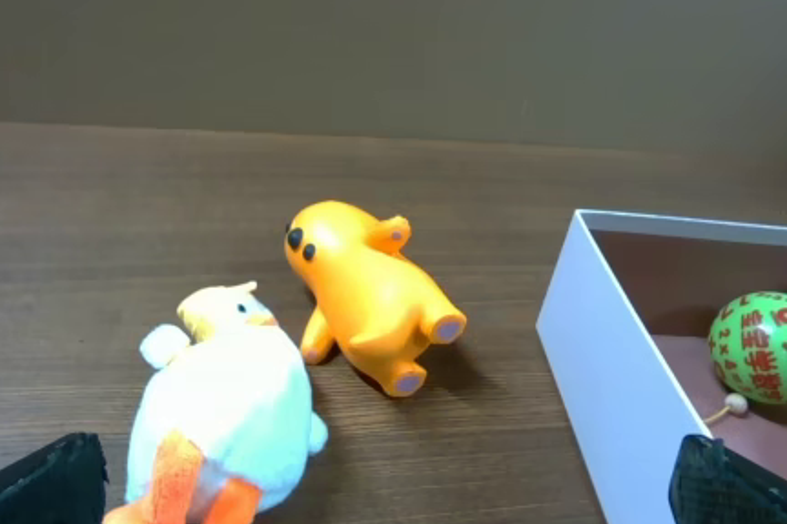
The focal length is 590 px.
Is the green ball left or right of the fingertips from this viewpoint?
right
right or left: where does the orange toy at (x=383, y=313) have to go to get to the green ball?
right
